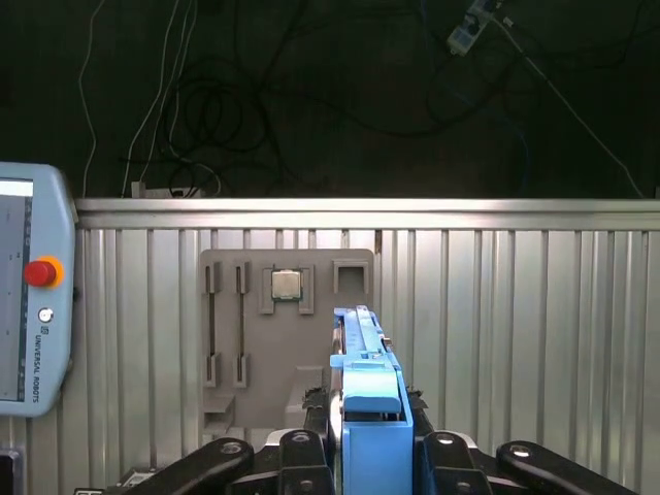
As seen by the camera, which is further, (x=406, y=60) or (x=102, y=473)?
(x=406, y=60)

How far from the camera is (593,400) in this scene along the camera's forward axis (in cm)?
48.9

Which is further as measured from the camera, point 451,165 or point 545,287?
point 451,165

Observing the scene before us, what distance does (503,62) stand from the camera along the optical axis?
1281mm

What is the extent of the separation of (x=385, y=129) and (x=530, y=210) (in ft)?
2.91

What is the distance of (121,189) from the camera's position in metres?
1.34

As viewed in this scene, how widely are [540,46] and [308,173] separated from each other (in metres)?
0.84

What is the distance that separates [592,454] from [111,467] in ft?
1.95

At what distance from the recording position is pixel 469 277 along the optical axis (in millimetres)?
490

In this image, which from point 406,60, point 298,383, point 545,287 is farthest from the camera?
point 406,60

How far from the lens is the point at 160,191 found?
131.9 centimetres

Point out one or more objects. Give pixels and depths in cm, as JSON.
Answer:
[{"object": "processor chip", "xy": [287, 285], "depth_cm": 47.5}, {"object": "disk", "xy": [362, 345], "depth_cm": 17.0}, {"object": "table", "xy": [517, 309], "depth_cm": 48.9}, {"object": "grey tray", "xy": [274, 352], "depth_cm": 49.0}]

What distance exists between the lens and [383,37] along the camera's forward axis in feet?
4.21

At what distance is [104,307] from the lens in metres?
0.50

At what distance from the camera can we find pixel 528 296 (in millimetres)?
488

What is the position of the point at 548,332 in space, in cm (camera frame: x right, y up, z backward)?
(26.4, -9.7, -48.9)

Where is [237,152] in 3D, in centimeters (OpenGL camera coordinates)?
(-29.9, 32.6, -132.2)

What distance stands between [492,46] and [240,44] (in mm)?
802
